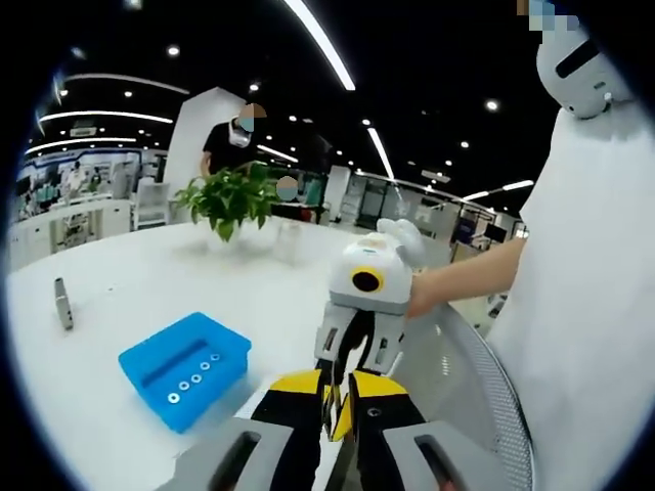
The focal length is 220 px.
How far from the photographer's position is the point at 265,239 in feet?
3.230

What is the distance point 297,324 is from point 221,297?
0.628 ft

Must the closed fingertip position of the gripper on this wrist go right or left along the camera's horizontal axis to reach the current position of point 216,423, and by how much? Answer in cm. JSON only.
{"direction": "left", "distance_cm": 14.7}

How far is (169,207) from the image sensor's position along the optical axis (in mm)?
2076

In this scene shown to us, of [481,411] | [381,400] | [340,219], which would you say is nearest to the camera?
[381,400]

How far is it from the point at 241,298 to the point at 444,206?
16.195 feet

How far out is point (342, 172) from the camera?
4891 mm

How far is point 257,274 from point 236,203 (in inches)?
9.45

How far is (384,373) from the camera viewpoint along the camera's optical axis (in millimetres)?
159

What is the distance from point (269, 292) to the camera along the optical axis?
0.521 meters

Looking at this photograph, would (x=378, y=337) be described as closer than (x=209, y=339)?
Yes

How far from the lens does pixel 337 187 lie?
16.426 ft

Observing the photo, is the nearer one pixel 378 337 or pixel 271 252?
pixel 378 337

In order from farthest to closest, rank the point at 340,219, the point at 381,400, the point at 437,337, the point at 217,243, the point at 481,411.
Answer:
the point at 340,219 → the point at 217,243 → the point at 437,337 → the point at 481,411 → the point at 381,400

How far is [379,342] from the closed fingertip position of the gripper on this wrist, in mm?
72

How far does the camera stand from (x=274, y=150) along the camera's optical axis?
4.689 meters

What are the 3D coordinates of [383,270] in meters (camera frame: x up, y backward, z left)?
(-0.004, -0.165, -0.035)

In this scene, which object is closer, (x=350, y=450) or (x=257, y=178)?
(x=350, y=450)

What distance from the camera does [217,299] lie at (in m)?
0.425

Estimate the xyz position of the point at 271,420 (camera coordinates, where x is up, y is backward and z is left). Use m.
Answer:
(-0.057, -0.061, 0.025)

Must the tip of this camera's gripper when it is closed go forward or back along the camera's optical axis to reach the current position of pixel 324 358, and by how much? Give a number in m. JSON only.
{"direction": "forward", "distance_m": 0.058}

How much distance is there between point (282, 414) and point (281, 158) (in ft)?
18.430

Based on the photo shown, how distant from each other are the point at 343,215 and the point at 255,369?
16.526 feet

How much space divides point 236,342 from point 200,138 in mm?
3132

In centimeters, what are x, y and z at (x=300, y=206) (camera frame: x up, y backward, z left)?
(52.6, -182.2, 33.7)

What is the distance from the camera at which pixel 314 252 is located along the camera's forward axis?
96.2 centimetres

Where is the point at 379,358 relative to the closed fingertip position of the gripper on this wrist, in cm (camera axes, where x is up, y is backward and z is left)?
(-2.0, -5.3, -3.0)
